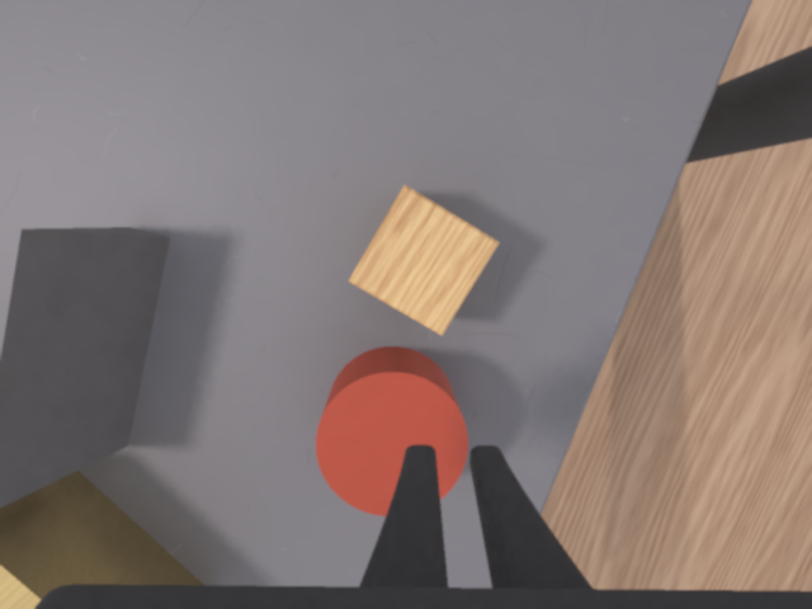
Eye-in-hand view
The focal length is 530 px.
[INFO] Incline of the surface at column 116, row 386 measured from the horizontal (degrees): 76
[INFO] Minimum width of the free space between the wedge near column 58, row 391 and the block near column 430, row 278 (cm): 6.7
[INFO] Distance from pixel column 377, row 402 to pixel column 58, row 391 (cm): 9.5
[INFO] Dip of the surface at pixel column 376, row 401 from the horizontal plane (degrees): 0
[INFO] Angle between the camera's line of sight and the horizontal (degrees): 81
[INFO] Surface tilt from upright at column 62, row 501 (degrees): 0
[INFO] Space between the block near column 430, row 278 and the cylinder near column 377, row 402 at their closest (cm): 1.4
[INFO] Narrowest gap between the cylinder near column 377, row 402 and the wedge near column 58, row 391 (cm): 6.8
